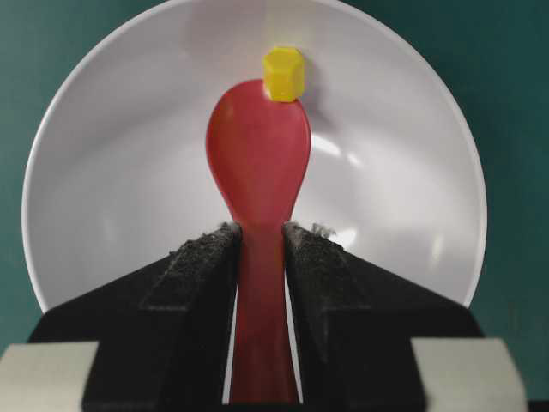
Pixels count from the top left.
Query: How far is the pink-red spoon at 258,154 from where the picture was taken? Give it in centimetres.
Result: Around 18.5 centimetres.
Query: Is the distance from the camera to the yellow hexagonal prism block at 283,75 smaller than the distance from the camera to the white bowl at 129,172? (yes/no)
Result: yes
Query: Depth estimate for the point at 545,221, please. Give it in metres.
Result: 0.258 metres from the camera.
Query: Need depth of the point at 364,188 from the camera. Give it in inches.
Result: I'd say 9.5 inches.
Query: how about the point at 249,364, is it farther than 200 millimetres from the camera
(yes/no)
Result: no
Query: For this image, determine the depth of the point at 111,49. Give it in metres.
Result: About 0.194 metres from the camera.
